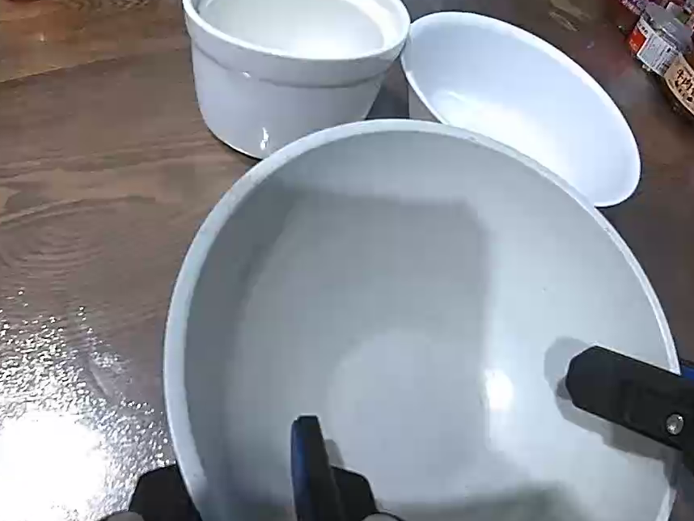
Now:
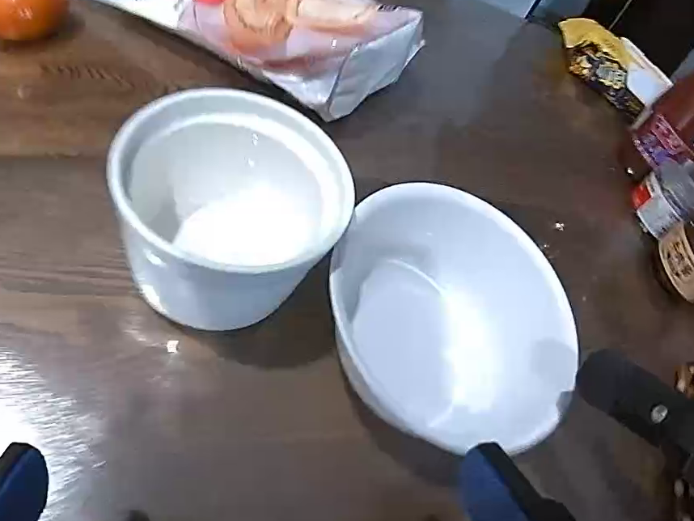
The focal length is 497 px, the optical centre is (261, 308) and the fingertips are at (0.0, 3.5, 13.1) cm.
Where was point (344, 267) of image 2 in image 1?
[414, 73]
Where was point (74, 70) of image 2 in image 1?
[90, 2]
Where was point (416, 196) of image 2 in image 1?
[452, 22]
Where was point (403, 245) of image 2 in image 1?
[450, 73]
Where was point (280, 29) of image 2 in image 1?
out of view
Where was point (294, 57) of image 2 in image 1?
out of view
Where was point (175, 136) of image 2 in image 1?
out of view
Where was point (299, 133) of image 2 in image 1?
out of view
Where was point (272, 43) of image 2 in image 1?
out of view
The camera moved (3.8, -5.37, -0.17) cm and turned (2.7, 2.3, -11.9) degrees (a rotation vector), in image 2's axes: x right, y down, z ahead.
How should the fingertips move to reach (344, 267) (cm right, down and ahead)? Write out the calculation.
In image 1: (414, 73)
Lens distortion: too large to triangulate
Depth by eye ≈ 17.8 cm
Right of the camera = (x - centre x) · depth / focal length = (344 - 261) · 17.8 / 497 = 3.0 cm
Down from the camera = (y - centre y) · depth / focal length = (267 - 308) · 17.8 / 497 = -1.5 cm
From the fingertips = (right, down, depth) - fingertips = (3.0, -1.5, 17.8) - (0.0, 3.5, 13.1) = (3.0, -5.0, 4.7) cm
Between the fingers? no
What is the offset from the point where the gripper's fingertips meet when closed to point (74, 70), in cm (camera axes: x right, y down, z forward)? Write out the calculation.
In image 1: (90, 2)
Lens distortion: too large to triangulate
Depth by eye ≈ 25.8 cm
Right of the camera ≈ -11.2 cm
Down from the camera ≈ -14.2 cm
From the fingertips = (right, down, depth) - fingertips = (-11.2, -14.2, 25.8) - (0.0, 3.5, 13.1) = (-11.2, -17.7, 12.7) cm
Between the fingers? no
